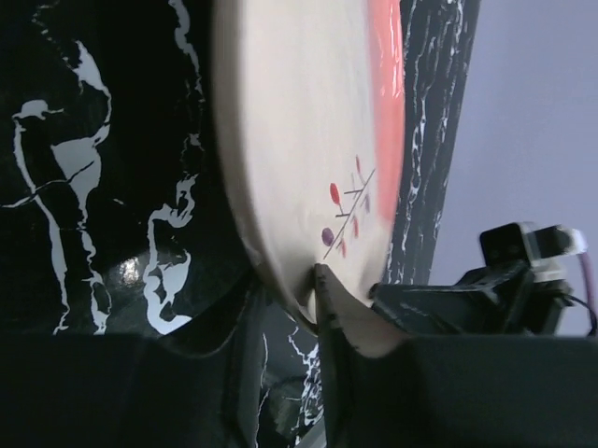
From the viewpoint, the point at (494, 316) is farther than the point at (337, 35) by approximately 0.05m.
From the viewpoint, the point at (504, 177) is farther than the point at (546, 26) by approximately 0.06m.
From the viewpoint, the point at (488, 34) is farther than the point at (168, 287) by approximately 0.25m.
The estimated depth of the point at (494, 70) from the camera is 0.41m.
The Euclidean distance from the point at (494, 316) to the point at (488, 34) measures 0.34m.
The Euclidean distance from the point at (494, 70) to the point at (546, 26) measures 0.06m.
The segment joining the point at (168, 287) and the point at (504, 177) has a length of 0.42m.
